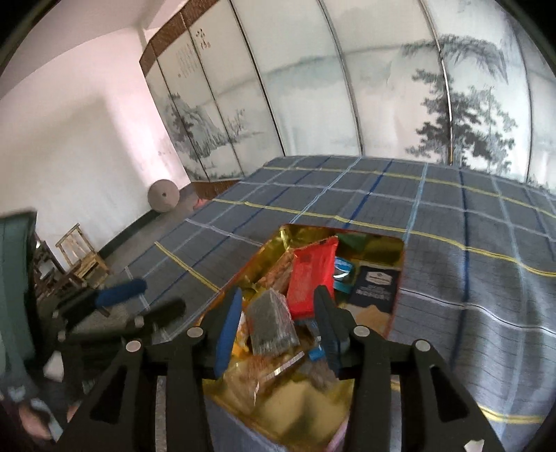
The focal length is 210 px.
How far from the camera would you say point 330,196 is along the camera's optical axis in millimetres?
418

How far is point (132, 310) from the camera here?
0.875 ft

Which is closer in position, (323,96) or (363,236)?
(363,236)

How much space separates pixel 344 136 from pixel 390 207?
831mm

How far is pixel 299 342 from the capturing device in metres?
0.172

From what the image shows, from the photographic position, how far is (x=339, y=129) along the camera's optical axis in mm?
996

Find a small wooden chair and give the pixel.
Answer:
(81, 259)

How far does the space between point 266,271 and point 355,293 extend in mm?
117

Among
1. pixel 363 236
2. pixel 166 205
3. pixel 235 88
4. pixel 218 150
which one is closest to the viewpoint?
pixel 363 236

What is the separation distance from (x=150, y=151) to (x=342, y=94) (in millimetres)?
2379

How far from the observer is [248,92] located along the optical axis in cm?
113.3

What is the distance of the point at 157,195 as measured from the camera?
2.321 m

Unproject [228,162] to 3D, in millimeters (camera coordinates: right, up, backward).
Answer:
(-398, 562, -1634)

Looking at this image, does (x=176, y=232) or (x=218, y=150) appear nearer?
(x=176, y=232)

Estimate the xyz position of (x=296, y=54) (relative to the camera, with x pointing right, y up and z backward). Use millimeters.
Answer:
(95, 909, -814)

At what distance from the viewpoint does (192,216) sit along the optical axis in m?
0.518

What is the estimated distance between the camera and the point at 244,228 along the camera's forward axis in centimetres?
39.2

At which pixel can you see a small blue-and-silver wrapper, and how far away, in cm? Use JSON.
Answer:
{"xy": [343, 271], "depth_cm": 24.1}

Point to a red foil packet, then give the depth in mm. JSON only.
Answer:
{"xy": [310, 278], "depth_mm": 219}

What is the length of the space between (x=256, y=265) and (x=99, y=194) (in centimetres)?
283.1
